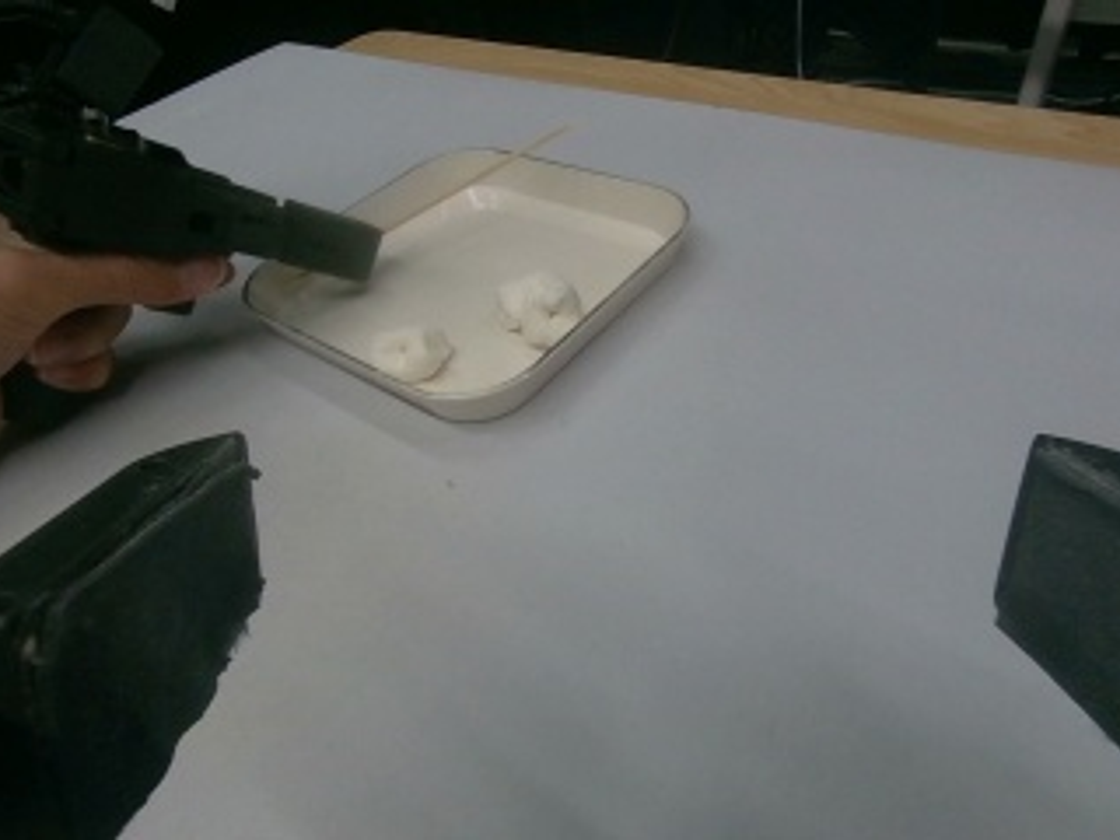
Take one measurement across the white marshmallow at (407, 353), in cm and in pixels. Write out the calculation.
Physical size ≈ 2.8 cm
Edges: (376, 353), (453, 353)
Size in pixels = 453 − 376 = 77 px
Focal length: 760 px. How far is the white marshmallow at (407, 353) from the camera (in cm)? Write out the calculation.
Depth = focal length × physical size ÷ size in pixels = 760 × 2.8 ÷ 77 = 27.6 cm
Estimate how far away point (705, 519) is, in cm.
22.3
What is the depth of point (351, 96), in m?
0.513
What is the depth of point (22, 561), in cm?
6.1
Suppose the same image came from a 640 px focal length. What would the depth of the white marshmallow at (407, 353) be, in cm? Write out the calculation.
Depth = focal length × physical size ÷ size in pixels = 640 × 2.8 ÷ 77 = 23.3 cm
